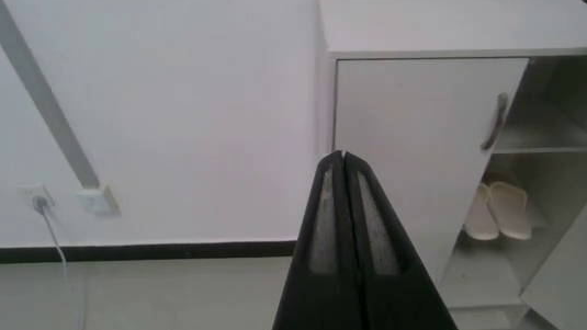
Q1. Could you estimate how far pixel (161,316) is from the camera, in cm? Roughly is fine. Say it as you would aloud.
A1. One hundred four centimetres.

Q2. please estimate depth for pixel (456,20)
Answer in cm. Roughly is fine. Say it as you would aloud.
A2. Fifty-three centimetres.

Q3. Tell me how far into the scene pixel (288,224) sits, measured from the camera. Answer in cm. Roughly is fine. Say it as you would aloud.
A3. One hundred eight centimetres.

